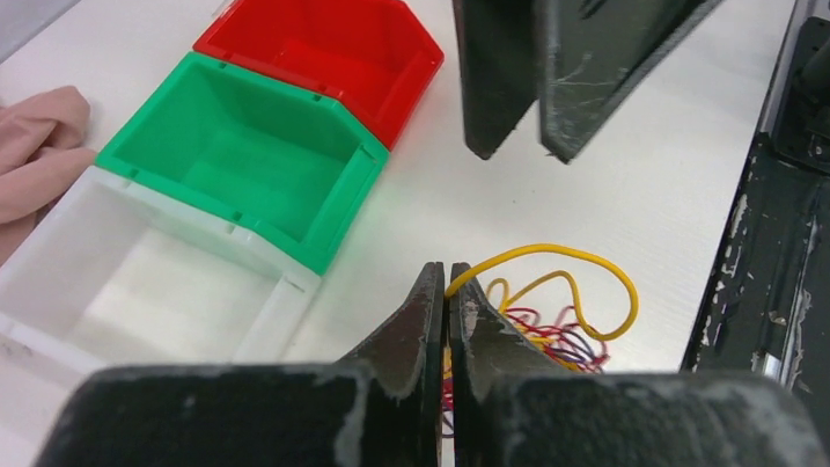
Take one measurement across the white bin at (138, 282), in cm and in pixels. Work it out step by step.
True size ≈ 18.6 cm
Edge pixels: (28, 238), (280, 355)
Size in the image = √((280 - 28)² + (355 - 238)²) = 278 px
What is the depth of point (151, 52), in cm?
51.4
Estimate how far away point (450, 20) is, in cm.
54.0
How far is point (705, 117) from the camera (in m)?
0.484
